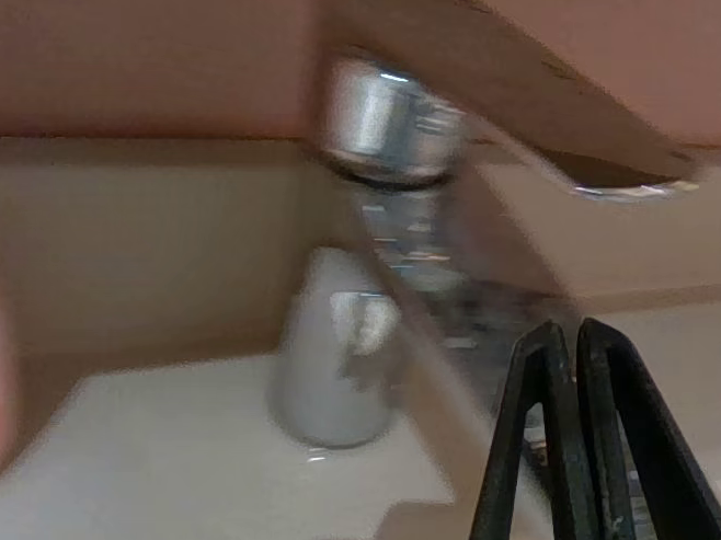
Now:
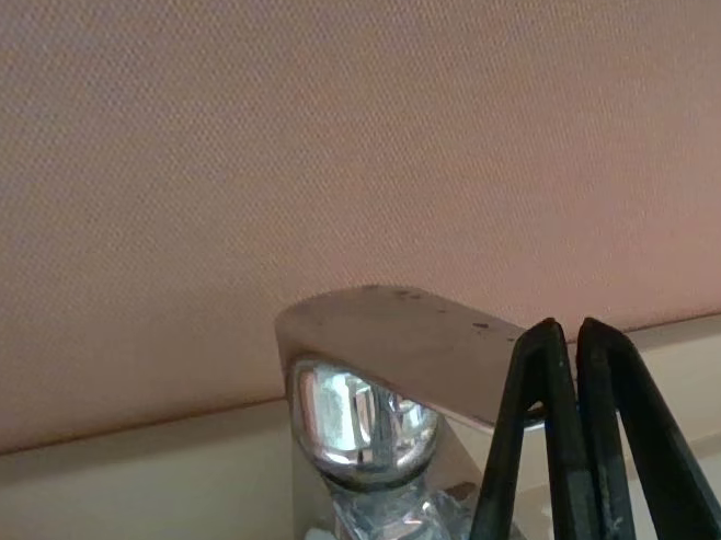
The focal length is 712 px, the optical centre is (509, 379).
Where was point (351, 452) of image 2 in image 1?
[372, 156]
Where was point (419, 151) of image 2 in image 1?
out of view
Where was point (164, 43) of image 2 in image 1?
out of view
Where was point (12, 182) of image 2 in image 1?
out of view
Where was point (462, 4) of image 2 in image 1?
out of view
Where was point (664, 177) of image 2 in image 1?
out of view
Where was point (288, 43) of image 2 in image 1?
out of view
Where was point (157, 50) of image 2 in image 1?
out of view
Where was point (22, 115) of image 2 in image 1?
out of view
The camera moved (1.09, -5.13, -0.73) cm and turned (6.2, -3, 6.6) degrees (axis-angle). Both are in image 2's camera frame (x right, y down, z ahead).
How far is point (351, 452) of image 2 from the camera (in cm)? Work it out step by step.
Match in image 1: (372, 156)
Lens distortion: small
Corrected for the turn = (372, 156) rotated by (-6.2, 3, -6.6) degrees = (394, 254)
Shift in y = 254 - 452 = -198 px
Pixels from centre = 254 - 379 = -125 px
Depth = (focal length * move down - pixels from centre * move ahead) / shift = (712 * (-5.13) - (-125) * (-0.73)) / (-198) = (-3652.56 - 91.25) / (-198) = -3743.81 / (-198) = 18.9 cm
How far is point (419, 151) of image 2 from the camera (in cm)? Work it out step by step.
Match in image 1: out of view, so can't triangulate
Depth ~ 21.1 cm
